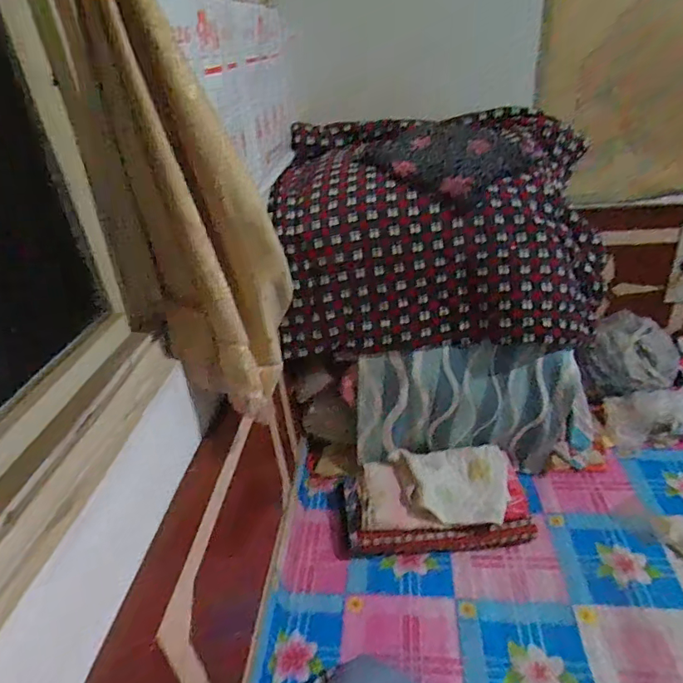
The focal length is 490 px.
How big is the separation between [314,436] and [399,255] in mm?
573

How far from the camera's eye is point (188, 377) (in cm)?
75.0

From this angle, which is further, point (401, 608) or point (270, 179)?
point (270, 179)

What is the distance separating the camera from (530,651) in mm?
1004

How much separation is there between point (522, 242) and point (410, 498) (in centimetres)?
66.5

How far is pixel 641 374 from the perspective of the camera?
4.893 ft

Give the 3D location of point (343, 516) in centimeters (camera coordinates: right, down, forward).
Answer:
(0.5, 45.2, 126.5)

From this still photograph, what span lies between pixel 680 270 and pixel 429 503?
1.160m

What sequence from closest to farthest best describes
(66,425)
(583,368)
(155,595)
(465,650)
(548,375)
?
1. (66,425)
2. (155,595)
3. (465,650)
4. (548,375)
5. (583,368)

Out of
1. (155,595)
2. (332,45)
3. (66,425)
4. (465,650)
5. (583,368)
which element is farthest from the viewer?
(332,45)

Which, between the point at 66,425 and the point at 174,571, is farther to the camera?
the point at 174,571

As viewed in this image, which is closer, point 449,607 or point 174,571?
point 174,571

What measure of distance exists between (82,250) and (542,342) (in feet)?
3.083

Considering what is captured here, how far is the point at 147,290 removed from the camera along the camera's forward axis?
0.707m

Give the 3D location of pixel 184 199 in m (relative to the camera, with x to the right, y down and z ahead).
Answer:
(-0.201, -0.181, 0.627)

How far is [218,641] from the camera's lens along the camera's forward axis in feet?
3.069

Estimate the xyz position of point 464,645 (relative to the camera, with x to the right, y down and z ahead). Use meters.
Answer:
(0.259, 0.637, 1.027)

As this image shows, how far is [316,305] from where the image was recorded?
4.003ft

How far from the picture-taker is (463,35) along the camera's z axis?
1484 millimetres

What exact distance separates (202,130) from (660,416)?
138.9cm

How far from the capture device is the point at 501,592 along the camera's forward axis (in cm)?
112.9

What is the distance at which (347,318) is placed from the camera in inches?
47.86

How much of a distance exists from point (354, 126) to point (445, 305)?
2.183 ft
